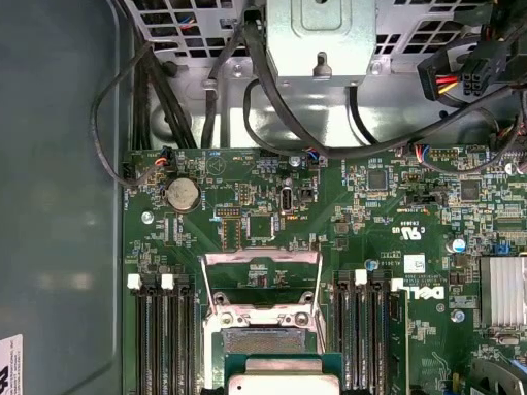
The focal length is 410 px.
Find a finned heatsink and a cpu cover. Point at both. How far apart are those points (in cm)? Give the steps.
Finned heatsink: at (520, 292), depth: about 24.2 cm
Cpu cover: at (261, 316), depth: about 25.0 cm
Gap in the image plane: about 15.6 cm
Depth gap = 25.0 - 24.2 = 0.8 cm
Straight-line distance = sqrt(gap in the image plane^2 + depth gap^2) = sqrt(15.6^2 + 0.8^2) = 15.6 cm
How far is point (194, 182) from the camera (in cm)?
25.7
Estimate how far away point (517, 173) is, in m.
0.26
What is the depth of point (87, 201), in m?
0.22
